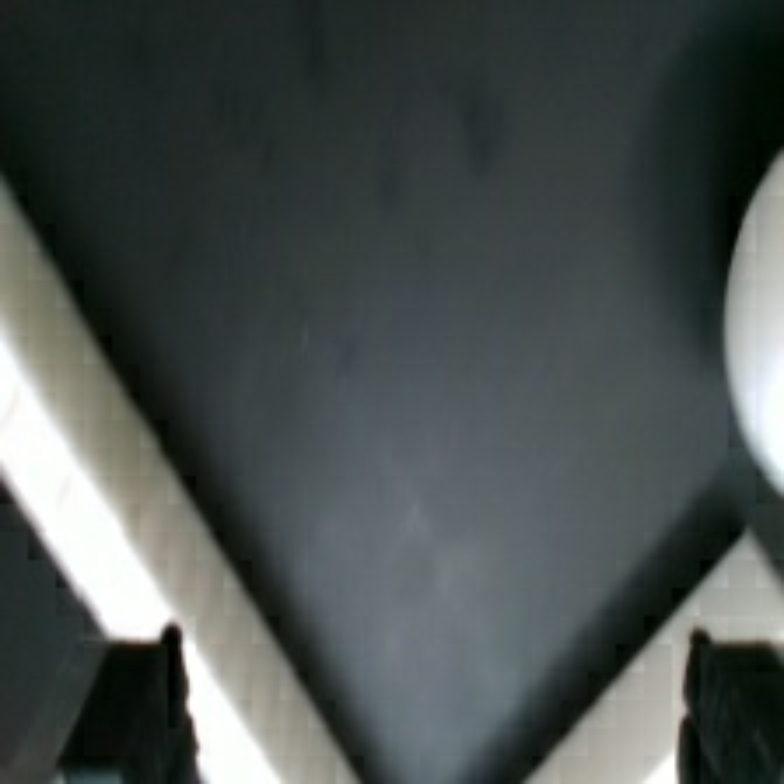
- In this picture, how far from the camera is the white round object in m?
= 0.149
